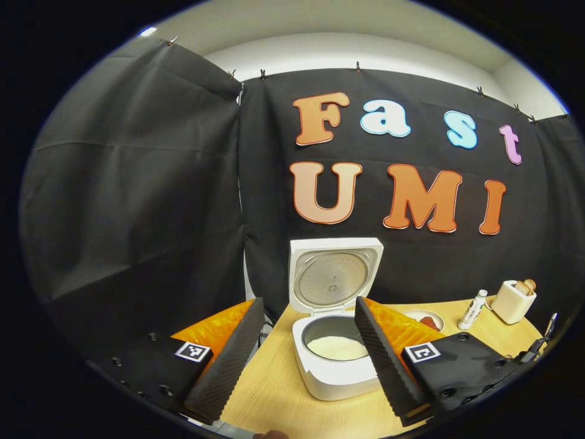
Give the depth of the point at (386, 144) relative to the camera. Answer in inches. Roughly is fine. 29 inches
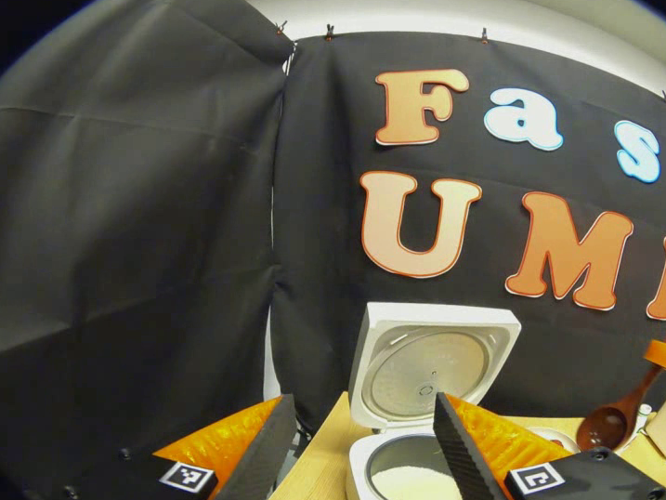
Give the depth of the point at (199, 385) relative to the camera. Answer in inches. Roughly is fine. 25 inches
